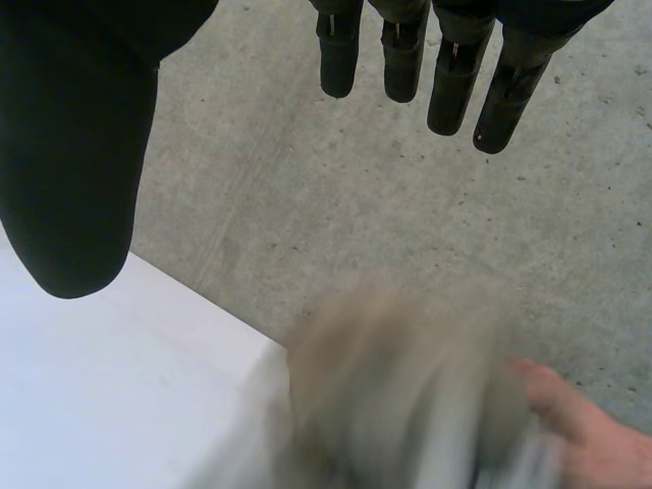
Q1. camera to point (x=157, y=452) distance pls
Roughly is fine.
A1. Around 39cm

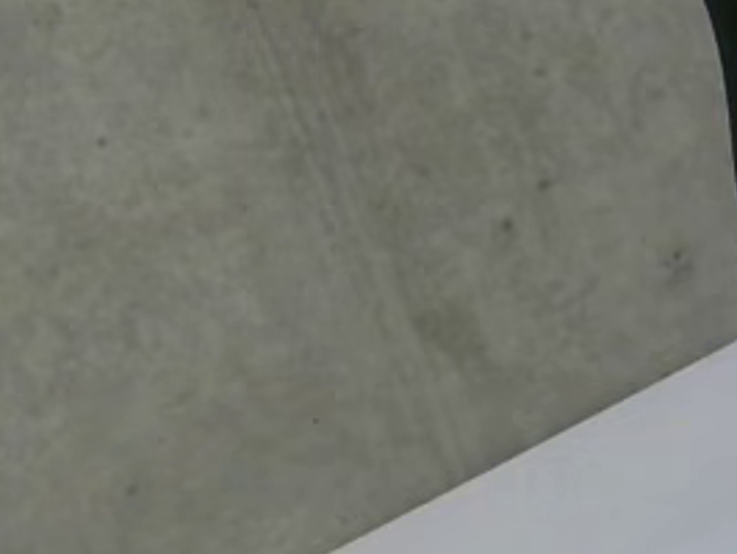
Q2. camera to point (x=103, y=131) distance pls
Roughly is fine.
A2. Around 68cm

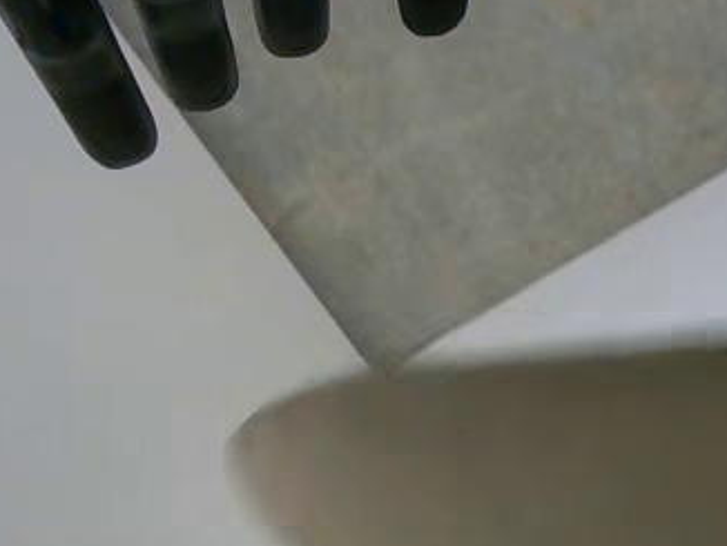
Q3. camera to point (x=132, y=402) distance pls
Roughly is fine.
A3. Around 42cm

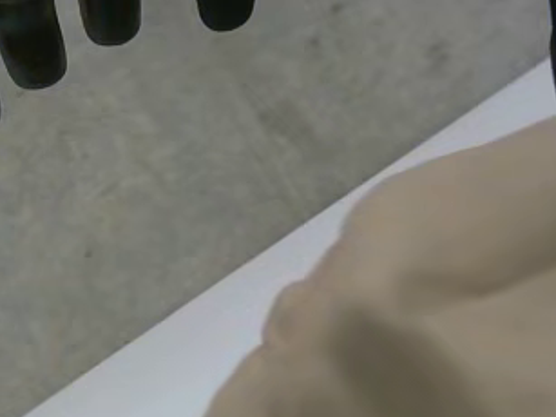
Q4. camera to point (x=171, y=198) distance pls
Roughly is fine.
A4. Around 72cm

